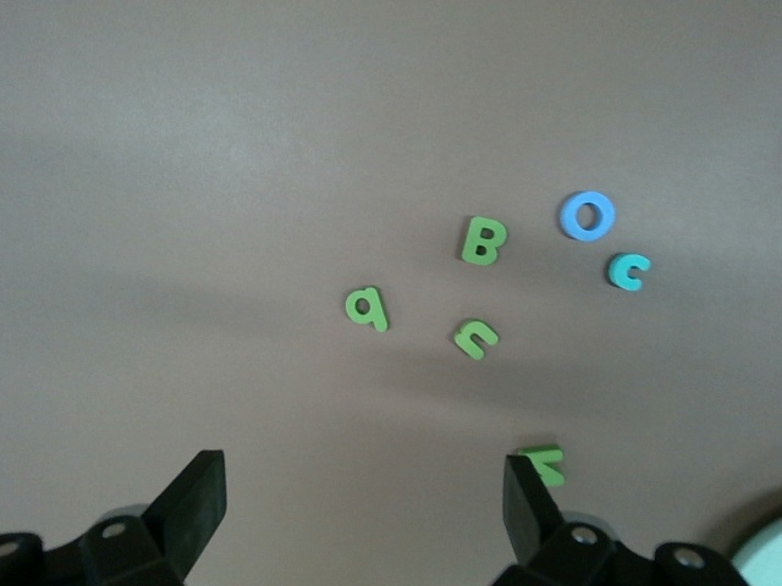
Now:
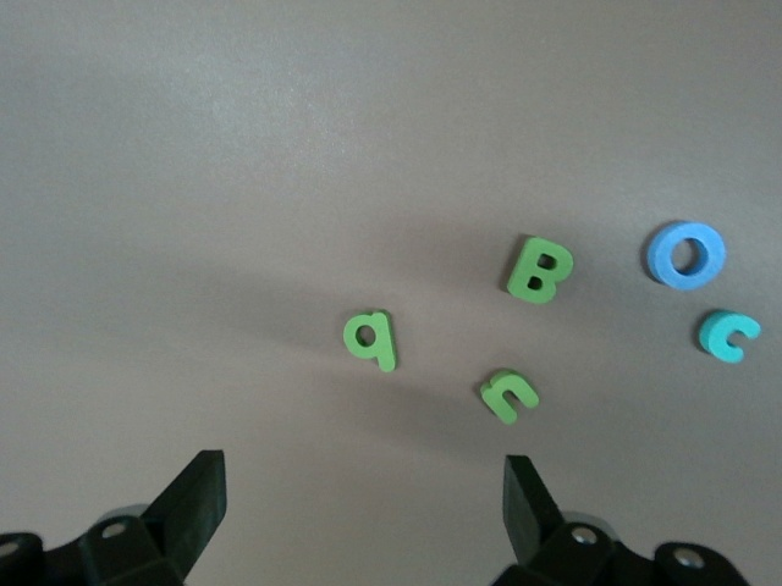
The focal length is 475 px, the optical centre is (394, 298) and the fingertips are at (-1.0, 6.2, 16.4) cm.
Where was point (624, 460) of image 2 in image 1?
[571, 377]
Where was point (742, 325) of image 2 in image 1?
[636, 261]
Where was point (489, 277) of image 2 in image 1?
[448, 250]
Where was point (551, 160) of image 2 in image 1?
[481, 159]
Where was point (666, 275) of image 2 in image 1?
[575, 232]
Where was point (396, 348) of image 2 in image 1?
[386, 313]
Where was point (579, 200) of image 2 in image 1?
[505, 186]
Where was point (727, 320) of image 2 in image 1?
[625, 259]
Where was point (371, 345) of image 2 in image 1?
[367, 313]
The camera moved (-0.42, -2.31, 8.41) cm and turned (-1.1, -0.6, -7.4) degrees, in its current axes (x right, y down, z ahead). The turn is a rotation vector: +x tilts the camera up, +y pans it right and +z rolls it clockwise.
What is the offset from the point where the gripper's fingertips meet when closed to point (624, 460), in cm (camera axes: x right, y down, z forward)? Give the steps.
Same point in image 1: (571, 377)
Lens distortion: small
Without the rotation = (571, 377) rotated by (1.1, 0.6, 7.4) degrees = (565, 390)
Shift in y = 390 - 460 = -70 px
Pixels from centre = 390 - 298 = 92 px
Depth = (focal length × move down - pixels from centre × move ahead) / shift = (475 × (-2.31) - 92 × 8.41) / (-70) = (-1097.25 - 773.72) / (-70) = -1870.97 / (-70) = 26.7 cm
Right of the camera ≈ 13.1 cm
Down from the camera ≈ 9.3 cm
From the fingertips = (right, down, depth) - fingertips = (13.1, 9.3, 26.7) - (-1.0, 6.2, 16.4) = (14.1, 3.1, 10.3) cm
Between the fingers? no
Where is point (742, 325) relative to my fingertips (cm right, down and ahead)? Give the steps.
Same point in image 1: (636, 261)
Lens distortion: small
Without the rotation = (636, 261) rotated by (1.1, 0.6, 7.4) degrees = (646, 284)
Shift in x = 646 - 742 = -96 px
Pixels from centre = 646 - 394 = 252 px
Depth = (focal length × move right - pixels from centre × move ahead) / shift = (475 × (-0.42) - 252 × 8.41) / (-96) = (-199.5 - 2119.32) / (-96) = -2318.82 / (-96) = 24.2 cm
Right of the camera ≈ 17.9 cm
Down from the camera ≈ 1.4 cm
From the fingertips = (right, down, depth) - fingertips = (17.9, 1.4, 24.2) - (-1.0, 6.2, 16.4) = (18.9, -4.8, 7.8) cm
Between the fingers? no
